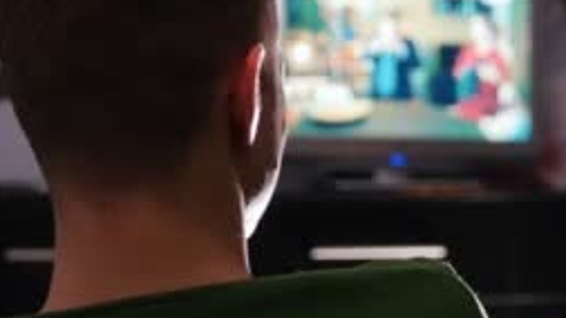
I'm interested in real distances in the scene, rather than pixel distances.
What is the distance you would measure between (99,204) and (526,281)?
214 centimetres

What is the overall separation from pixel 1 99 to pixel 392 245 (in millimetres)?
1046

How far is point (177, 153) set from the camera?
939 millimetres

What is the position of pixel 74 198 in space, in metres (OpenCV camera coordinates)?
(-0.15, 0.03, 0.95)

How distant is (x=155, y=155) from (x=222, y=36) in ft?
0.32

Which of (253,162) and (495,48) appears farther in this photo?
(495,48)

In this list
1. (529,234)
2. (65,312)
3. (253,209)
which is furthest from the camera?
(529,234)

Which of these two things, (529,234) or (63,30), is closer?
(63,30)

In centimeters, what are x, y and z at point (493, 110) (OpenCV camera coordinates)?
(53, -12, 323)

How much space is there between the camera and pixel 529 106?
3250 mm

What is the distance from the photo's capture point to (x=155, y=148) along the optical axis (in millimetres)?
936

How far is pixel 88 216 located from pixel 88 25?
0.13m

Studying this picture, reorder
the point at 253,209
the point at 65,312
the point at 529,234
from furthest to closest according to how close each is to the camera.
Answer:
1. the point at 529,234
2. the point at 253,209
3. the point at 65,312

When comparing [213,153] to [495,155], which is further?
[495,155]

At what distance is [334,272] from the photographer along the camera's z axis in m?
0.86

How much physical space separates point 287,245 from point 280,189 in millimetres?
331

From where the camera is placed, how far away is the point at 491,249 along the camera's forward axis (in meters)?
2.94

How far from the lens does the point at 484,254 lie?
2933 mm

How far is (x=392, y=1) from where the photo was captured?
3.14 m

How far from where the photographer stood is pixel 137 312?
0.83 meters

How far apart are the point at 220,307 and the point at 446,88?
2.40m

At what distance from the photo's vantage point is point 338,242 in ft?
9.50

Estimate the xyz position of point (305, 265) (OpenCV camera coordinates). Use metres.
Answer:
(0.05, 0.24, 2.89)
